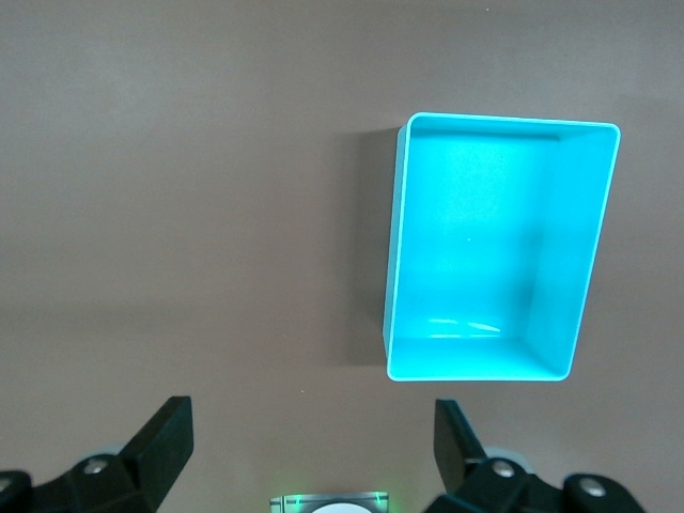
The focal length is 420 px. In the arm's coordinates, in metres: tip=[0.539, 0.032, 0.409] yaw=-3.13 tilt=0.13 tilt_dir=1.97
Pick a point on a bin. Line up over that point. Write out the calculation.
Bin: pixel (398, 257)
Going straight down, the gripper lands at: (317, 230)
Error right in the picture ≈ 0.093 m
Error up in the picture ≈ -0.017 m
Picture right, in the arm's axes = (cos(yaw), sin(yaw)) = (cos(-3.13), sin(-3.13)) = (-1.000, -0.012)
Picture up, in the arm's axes = (-sin(yaw), cos(yaw)) = (0.012, -1.000)
Move = error right · picture right + error up · picture up = 0.093 · (-1.000, -0.012) + (-0.017) · (0.012, -1.000) = (-0.093, 0.016) m
Goal = tip + move = (0.539, 0.032) + (-0.093, 0.016) = (0.446, 0.048) m
Length of the move = √((-0.093)² + 0.016²) = 0.094 m
Lined up before moving (within 0.02 m)? 0.094 ≥ 0.02, so no
